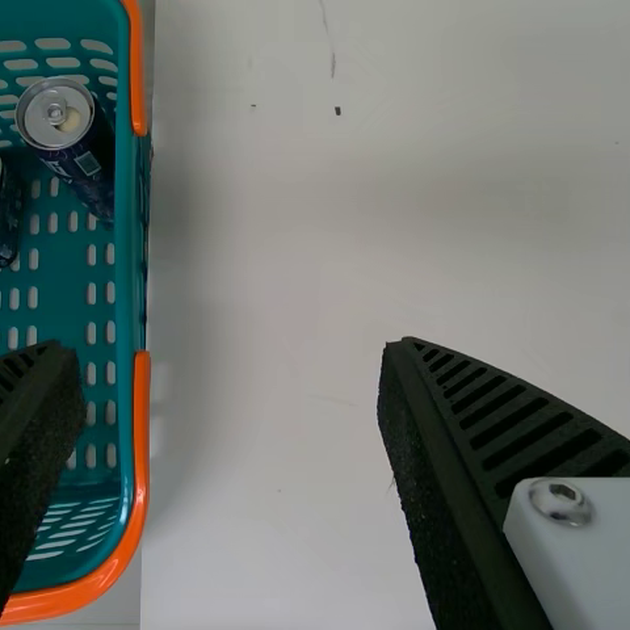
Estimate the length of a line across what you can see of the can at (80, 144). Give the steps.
Real span ~ 5.3 cm
Edges: (53, 171), (107, 120)
Span in the image = sqrt((107 - 53)**2 + (171 - 120)**2) = 74 px
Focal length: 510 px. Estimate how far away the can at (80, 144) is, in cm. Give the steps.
Depth = focal length * real span / span in the image = 510 * 5.3 / 74 = 36.5 cm
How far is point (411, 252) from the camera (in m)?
0.330
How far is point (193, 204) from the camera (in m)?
0.342
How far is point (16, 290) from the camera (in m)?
0.480
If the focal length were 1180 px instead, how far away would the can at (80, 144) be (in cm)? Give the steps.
Depth = focal length * real span / span in the image = 1180 * 5.3 / 74 = 84.5 cm
